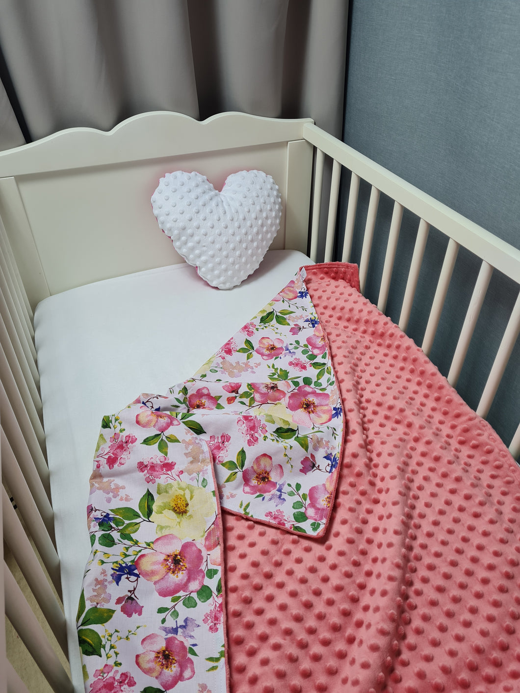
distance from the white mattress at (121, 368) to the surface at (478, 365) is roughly 60 centimeters
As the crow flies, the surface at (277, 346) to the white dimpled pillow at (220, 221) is 28 centimeters.
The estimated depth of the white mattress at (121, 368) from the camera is 108 centimeters.
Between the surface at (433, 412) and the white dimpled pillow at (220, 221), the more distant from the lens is the white dimpled pillow at (220, 221).
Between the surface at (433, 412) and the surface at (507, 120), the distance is 44 centimeters.
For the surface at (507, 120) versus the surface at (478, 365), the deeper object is the surface at (478, 365).
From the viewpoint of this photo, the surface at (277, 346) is 110 centimeters away.
